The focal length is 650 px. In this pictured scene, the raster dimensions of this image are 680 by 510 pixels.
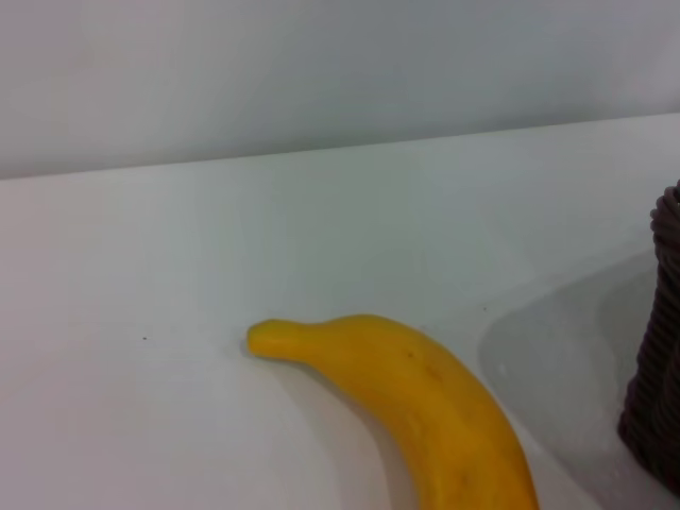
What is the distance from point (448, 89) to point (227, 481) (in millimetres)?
308

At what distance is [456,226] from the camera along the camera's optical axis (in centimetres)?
36.6

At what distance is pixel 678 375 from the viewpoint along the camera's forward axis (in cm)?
21.9

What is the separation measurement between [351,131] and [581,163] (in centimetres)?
16.0

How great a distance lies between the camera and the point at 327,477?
0.769 ft

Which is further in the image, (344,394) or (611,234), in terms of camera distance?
(611,234)

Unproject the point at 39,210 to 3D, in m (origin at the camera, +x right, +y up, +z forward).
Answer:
(-0.145, 0.023, 0.324)

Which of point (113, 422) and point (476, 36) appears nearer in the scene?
point (113, 422)

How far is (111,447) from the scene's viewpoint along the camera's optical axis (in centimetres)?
23.1

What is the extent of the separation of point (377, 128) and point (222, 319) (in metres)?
0.206

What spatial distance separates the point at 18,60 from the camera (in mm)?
315

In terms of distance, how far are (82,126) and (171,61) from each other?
61 millimetres

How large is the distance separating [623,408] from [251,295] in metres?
0.170

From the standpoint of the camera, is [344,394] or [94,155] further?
[94,155]

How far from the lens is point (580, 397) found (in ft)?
0.924

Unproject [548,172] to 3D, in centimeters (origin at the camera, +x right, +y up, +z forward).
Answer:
(14.3, 5.6, 43.0)

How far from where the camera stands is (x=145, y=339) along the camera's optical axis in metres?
0.270

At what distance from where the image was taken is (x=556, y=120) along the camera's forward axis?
0.505 metres

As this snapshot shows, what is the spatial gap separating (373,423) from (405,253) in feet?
0.365

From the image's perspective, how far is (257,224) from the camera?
34.1cm

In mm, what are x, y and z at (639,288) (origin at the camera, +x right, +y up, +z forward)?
(163, -16, 349)
